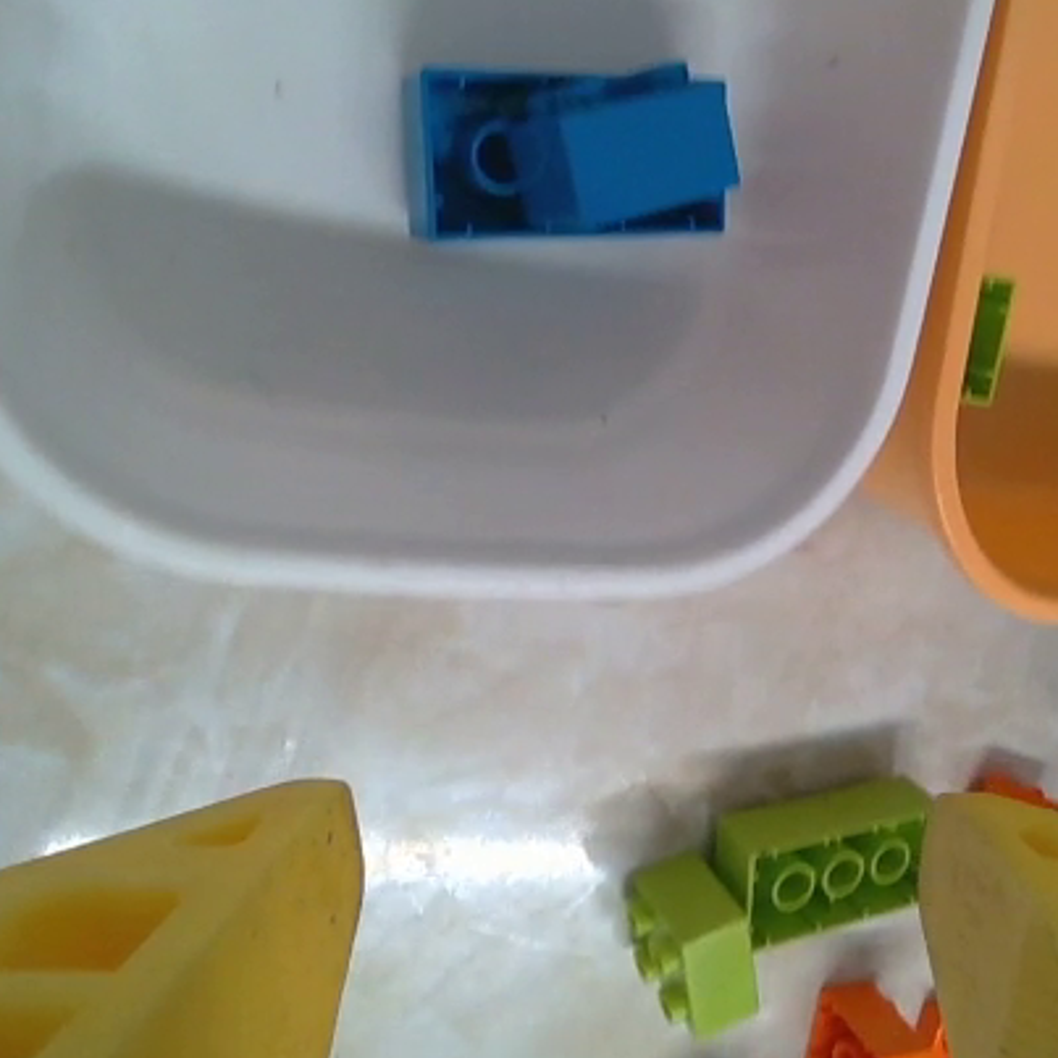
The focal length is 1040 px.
<question>the small blue brick at x=639, y=156, width</question>
<answer>roughly 0.8in</answer>
<question>Along the viewing direction, how far away is the small blue brick at x=639, y=156?</question>
<answer>It's 6.9in away.</answer>
<question>In three-dimensional space, how far apart are the small blue brick at x=639, y=156 and the lime green brick at x=830, y=859?</question>
<answer>Roughly 7.8in.</answer>
<question>Need depth of the lime green brick at x=830, y=859 from the camera.</question>
<answer>It's about 11.1in away.</answer>
